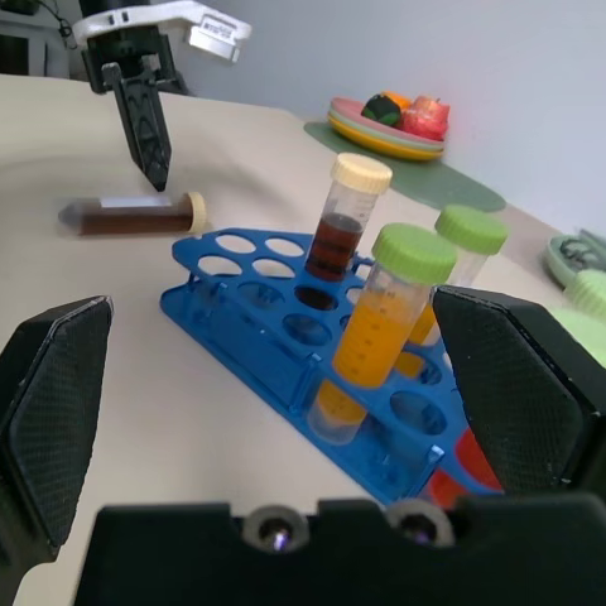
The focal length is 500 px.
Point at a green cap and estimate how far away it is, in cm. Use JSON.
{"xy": [419, 258], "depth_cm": 21.2}
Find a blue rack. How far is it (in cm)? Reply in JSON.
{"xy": [243, 309], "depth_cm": 27.7}
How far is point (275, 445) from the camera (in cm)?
25.4
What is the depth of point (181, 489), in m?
0.219
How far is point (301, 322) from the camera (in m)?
0.283
